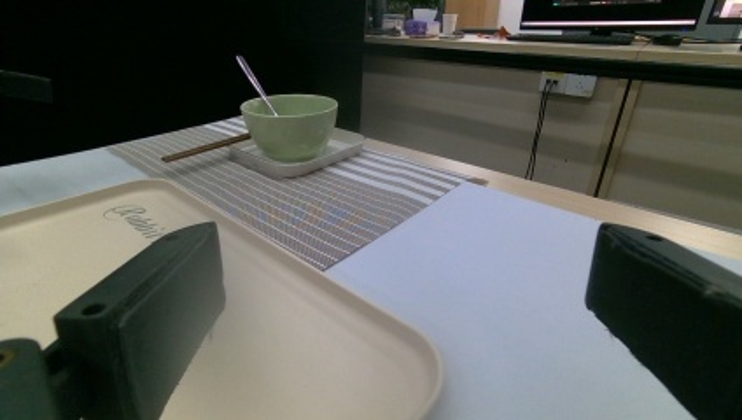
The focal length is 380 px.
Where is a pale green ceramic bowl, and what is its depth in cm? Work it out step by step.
Pixel: (289, 135)
Endpoints: (247, 128), (333, 128)
Apparent size = 333 - 247 = 86 px
Real size ≈ 10.1 cm
Distance from the camera = focal length × real size / apparent size = 380 × 10.1 / 86 = 44.6 cm
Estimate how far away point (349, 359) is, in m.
0.207
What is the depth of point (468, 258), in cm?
29.8
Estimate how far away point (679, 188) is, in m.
1.217
